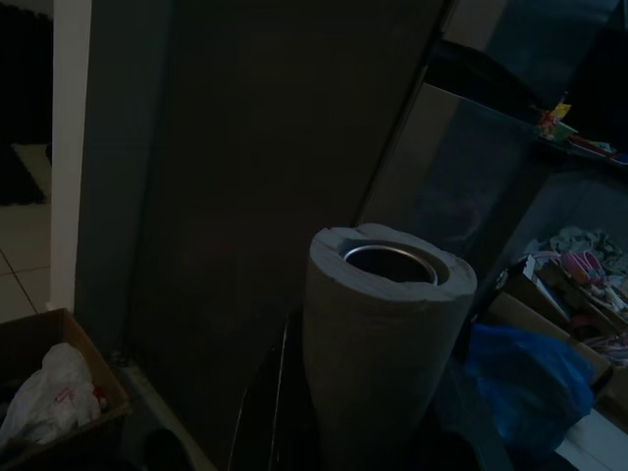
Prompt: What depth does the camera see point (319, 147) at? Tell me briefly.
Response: Seen from the camera, point (319, 147) lies at a depth of 49.3 centimetres.

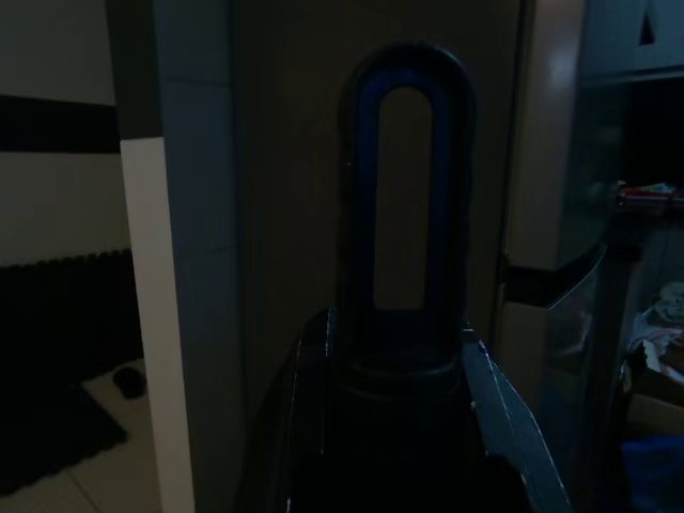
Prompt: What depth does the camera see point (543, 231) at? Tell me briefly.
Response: Seen from the camera, point (543, 231) lies at a depth of 42.7 centimetres.

